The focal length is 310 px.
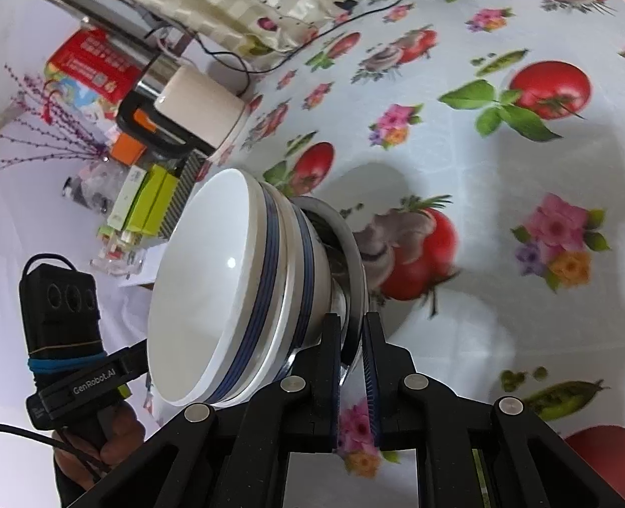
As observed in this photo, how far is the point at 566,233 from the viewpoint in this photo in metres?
0.124

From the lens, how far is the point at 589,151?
0.121 meters

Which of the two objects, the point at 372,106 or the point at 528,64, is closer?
the point at 528,64

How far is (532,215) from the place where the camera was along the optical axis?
0.143m

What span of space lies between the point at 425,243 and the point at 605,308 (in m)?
0.122

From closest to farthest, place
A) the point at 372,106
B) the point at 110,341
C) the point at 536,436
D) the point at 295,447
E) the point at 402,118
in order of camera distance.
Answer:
the point at 536,436 < the point at 295,447 < the point at 402,118 < the point at 372,106 < the point at 110,341

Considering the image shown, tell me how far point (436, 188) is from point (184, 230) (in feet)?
0.554

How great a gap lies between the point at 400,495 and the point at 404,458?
0.087 feet

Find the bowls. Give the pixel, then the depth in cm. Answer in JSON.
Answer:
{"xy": [224, 292], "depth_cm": 17.4}

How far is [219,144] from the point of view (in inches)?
22.18

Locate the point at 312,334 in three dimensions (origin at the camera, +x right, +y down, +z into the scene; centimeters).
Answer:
(0.0, 3.2, 11.9)

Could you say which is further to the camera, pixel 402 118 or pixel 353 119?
pixel 353 119

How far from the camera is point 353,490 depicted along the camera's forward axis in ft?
0.526

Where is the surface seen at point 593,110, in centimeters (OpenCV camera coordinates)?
(18.0, -9.3, 12.1)

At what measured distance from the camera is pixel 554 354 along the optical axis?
11.2cm

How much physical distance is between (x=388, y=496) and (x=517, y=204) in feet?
0.645

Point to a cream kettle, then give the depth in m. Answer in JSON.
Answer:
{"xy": [199, 112], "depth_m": 0.511}

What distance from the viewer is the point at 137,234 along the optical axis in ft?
2.799

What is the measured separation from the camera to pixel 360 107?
0.301 metres

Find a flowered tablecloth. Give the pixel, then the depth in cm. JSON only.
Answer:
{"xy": [545, 162], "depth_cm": 14.3}
